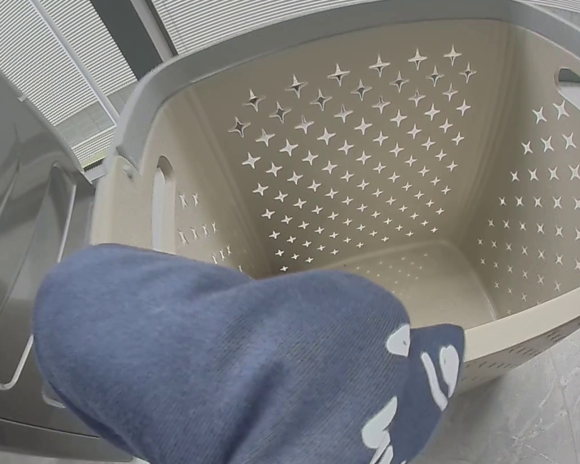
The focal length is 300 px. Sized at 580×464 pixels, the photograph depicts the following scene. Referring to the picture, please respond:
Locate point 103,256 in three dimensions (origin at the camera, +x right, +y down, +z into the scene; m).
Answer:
(-0.056, 0.006, 0.079)

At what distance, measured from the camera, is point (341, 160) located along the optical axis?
1.131 feet

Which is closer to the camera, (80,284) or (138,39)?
(80,284)

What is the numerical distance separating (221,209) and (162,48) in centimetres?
45.3

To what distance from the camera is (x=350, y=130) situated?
319mm

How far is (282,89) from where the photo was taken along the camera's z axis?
27.1cm

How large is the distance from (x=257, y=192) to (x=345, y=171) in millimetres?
104

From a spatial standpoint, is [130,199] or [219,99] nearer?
[130,199]

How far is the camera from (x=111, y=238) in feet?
0.389

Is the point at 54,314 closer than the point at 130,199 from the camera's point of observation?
Yes

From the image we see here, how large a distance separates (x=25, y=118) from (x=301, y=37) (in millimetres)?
329

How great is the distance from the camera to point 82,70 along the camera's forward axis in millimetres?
573

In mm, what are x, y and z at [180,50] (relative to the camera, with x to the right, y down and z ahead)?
(-224, -433, 623)

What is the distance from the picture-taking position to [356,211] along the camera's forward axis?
16.04 inches

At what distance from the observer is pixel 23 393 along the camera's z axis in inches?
6.73

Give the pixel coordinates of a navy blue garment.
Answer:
(239, 385)

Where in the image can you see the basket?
(560,306)

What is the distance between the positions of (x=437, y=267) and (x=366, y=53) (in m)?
0.322

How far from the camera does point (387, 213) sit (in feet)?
1.383
